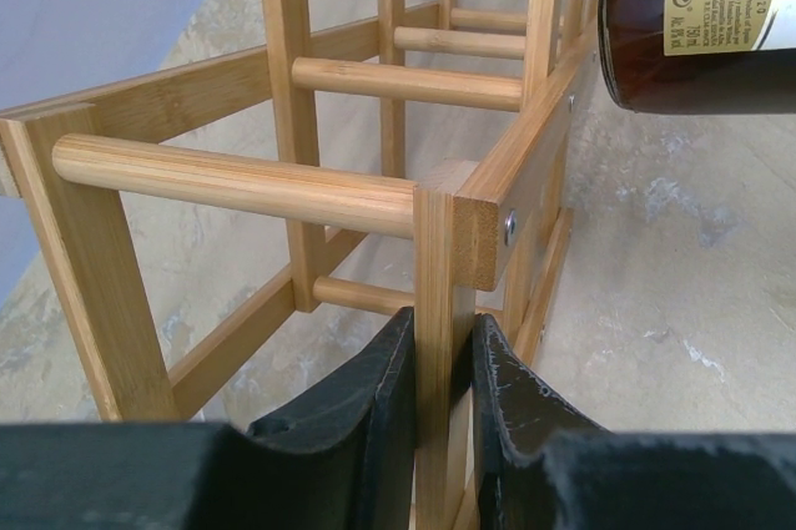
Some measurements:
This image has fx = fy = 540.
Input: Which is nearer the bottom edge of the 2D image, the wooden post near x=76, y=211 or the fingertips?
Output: The fingertips.
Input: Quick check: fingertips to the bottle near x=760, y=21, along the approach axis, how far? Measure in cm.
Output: Around 8 centimeters.
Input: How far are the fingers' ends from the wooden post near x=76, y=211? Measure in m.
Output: Around 0.10 meters.
